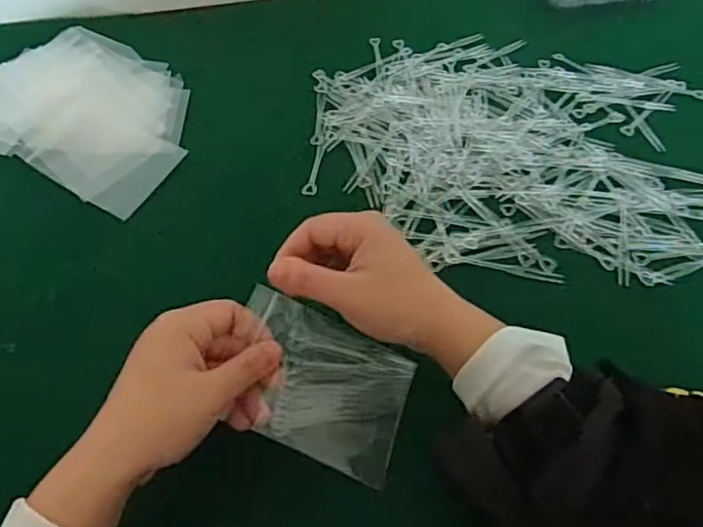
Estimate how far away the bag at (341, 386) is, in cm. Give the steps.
Edges: (247, 303), (412, 383)
Physical size ~ 11.3 cm
Apparent size = sqrt((412 - 247)**2 + (383 - 303)**2) = 183 px
Focal length ~ 610 px
Distance = focal length * physical size / apparent size = 610 * 11.3 / 183 = 37.7 cm
